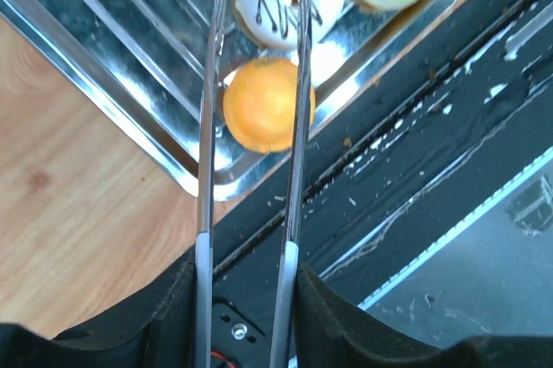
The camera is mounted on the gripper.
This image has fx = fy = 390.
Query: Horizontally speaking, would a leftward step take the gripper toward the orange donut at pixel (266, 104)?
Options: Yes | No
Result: No
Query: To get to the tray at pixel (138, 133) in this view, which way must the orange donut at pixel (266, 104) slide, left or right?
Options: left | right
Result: left
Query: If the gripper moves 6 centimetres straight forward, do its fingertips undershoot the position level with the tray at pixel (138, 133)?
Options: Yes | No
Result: Yes
